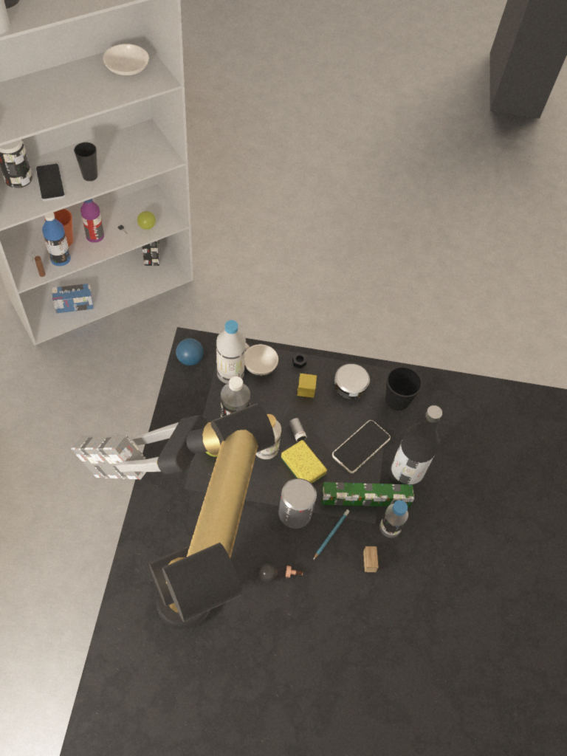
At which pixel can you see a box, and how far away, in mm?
(108,455), 1585 mm

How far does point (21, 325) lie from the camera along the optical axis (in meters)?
2.851

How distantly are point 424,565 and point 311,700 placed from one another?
37.7 cm

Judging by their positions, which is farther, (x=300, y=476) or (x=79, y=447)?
(x=300, y=476)

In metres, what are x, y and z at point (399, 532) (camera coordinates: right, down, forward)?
(0.257, 0.342, 1.709)

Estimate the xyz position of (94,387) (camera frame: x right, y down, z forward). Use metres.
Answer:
(-0.669, 0.033, 2.730)

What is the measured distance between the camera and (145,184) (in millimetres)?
2832

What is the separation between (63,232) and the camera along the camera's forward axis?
8.281 feet

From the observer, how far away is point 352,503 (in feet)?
5.689

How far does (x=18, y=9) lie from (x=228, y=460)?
133.9cm

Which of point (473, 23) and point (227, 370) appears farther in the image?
point (473, 23)

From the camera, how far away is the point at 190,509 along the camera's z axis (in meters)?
1.712

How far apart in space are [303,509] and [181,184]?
1.442 meters

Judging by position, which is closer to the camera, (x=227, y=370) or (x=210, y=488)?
(x=210, y=488)

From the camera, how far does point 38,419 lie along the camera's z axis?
264.6 centimetres

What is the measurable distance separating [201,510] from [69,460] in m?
1.446

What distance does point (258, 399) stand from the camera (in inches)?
73.81

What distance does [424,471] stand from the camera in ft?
5.565
